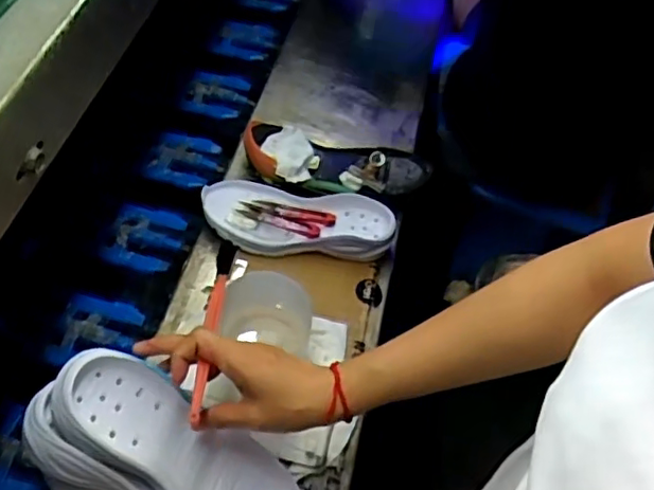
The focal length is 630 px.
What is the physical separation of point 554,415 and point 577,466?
2.5 cm

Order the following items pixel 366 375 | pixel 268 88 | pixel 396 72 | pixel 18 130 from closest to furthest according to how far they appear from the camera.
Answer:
pixel 18 130, pixel 366 375, pixel 268 88, pixel 396 72

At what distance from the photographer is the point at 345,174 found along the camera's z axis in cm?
81.8

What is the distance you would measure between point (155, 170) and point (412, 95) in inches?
17.29

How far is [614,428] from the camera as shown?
0.261 m

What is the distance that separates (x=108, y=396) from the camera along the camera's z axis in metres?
0.505

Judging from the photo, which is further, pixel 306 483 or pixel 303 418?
pixel 306 483

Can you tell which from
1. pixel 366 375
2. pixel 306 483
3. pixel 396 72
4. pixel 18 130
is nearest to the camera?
pixel 18 130

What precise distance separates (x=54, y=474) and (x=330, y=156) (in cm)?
51.8

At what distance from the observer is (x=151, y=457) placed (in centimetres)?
50.5

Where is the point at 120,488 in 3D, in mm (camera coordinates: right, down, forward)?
(-161, 189, 494)

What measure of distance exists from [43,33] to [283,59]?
0.626 meters

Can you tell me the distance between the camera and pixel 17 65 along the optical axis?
0.362 m

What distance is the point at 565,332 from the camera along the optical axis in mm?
442

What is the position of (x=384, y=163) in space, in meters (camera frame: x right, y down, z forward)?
(0.075, -0.108, 0.834)

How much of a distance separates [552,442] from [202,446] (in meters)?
0.335

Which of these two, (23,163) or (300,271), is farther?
(300,271)

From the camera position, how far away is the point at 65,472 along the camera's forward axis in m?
0.488

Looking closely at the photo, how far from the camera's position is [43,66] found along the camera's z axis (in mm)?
374

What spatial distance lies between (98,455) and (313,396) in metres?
0.172

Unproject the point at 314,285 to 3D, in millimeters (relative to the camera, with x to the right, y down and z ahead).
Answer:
(-15, 47, 742)

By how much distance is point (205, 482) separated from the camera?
52.0cm
